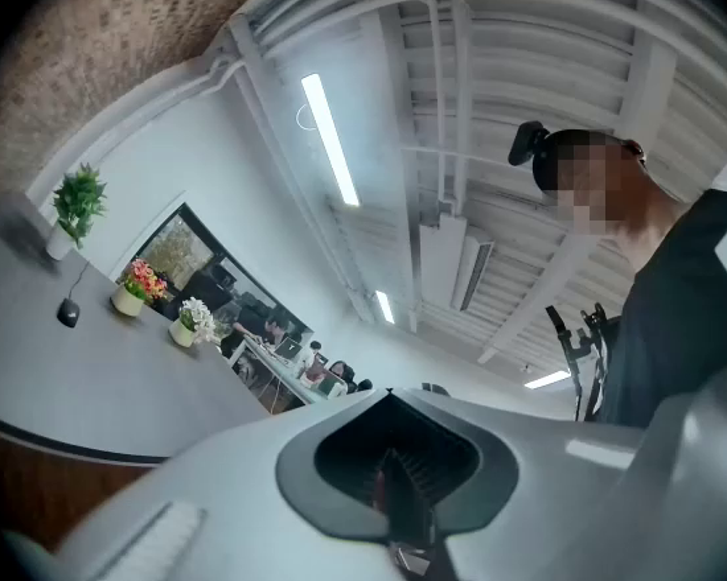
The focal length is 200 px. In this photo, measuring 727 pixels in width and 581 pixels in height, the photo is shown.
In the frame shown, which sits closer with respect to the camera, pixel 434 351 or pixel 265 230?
pixel 265 230

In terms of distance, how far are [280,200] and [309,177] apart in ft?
2.192

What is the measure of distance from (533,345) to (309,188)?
4303 mm

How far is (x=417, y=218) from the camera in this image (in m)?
2.217

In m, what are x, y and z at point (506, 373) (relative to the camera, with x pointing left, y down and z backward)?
(-3.061, 1.795, -3.452)

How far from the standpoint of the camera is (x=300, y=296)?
4.080 meters

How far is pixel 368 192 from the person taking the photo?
8.117ft

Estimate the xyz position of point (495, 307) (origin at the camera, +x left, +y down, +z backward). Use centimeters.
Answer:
(-201.3, 24.9, -266.6)

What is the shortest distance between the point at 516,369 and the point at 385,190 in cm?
441.1

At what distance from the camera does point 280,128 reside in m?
1.750

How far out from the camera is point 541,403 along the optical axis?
293.5 centimetres

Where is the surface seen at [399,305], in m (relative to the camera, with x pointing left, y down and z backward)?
(-0.786, 0.330, -4.250)

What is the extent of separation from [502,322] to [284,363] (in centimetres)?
333.4

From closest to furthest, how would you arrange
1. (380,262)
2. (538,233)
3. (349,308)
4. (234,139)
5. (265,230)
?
(538,233)
(234,139)
(265,230)
(380,262)
(349,308)

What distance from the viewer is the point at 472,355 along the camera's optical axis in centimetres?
384.9

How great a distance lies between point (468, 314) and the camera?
326.6 cm

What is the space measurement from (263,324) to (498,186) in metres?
3.124

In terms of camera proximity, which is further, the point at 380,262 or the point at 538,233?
the point at 380,262

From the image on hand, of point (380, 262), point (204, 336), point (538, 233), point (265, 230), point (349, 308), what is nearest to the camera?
point (204, 336)

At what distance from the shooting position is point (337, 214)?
10.642 ft

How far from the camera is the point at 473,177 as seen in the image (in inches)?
60.57

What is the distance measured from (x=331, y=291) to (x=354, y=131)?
355.4cm

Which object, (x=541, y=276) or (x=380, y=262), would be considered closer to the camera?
(x=541, y=276)
